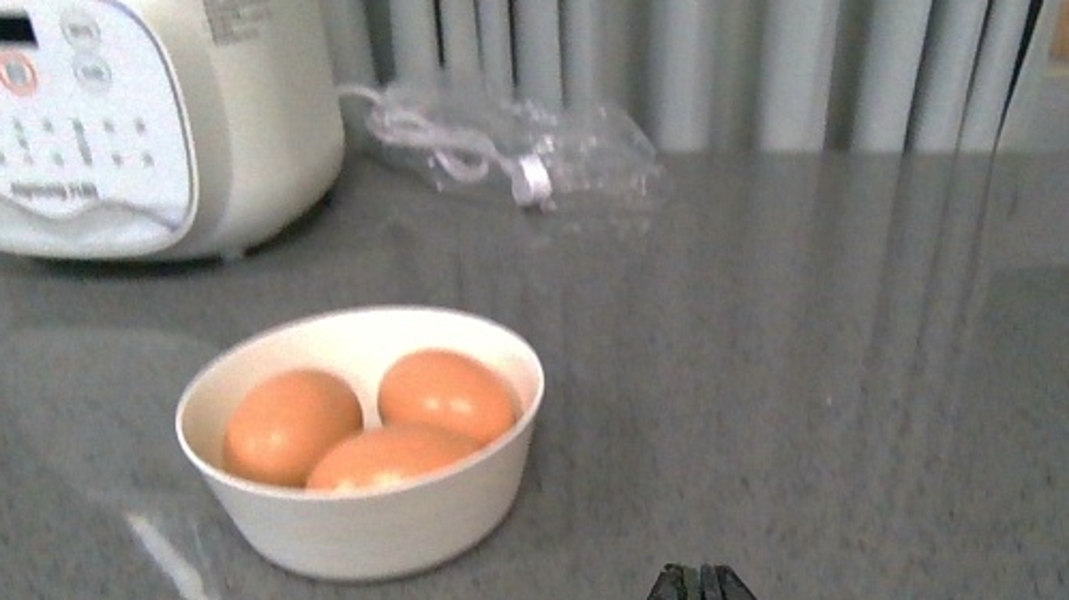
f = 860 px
Suppose the arm on whichever side of the frame is closer handles the egg @ (290, 421). Is that the right-side arm?
Answer:
no
Would the egg @ (290, 421) get closer to the centre if the camera's view shifted right?
Answer:
no
